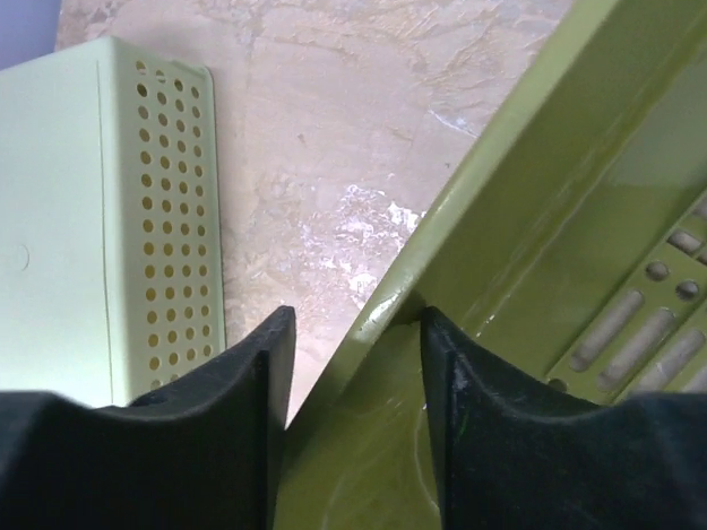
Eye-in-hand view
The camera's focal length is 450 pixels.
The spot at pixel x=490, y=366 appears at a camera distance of 9 cm.
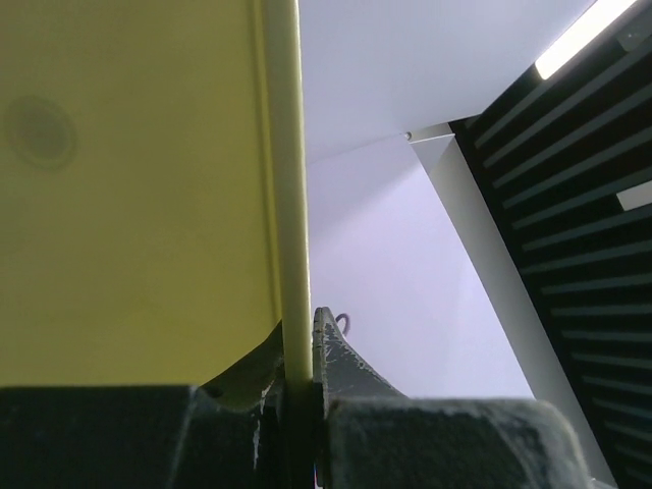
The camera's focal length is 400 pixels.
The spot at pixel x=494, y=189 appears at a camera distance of 238 cm.
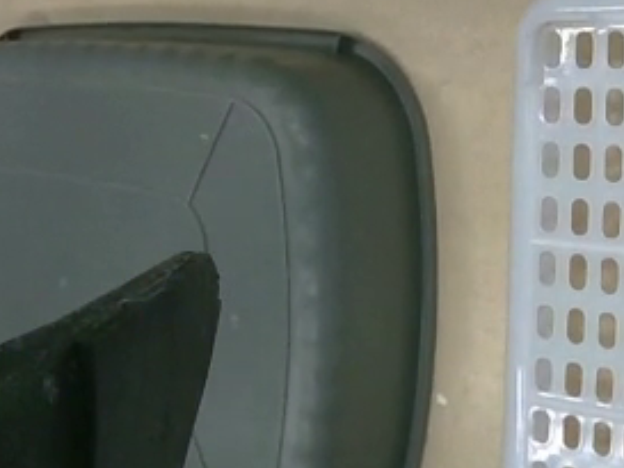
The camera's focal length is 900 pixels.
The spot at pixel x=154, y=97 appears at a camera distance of 41 cm.
